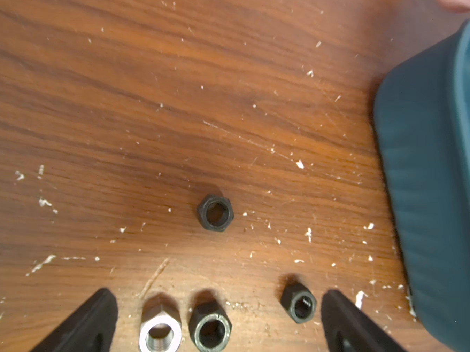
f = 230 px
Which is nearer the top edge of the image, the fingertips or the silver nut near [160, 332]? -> The fingertips
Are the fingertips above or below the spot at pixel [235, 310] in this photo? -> Above
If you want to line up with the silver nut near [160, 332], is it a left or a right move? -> Left
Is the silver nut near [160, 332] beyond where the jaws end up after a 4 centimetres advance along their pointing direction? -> No
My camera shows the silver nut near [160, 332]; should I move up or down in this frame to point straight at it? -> Down
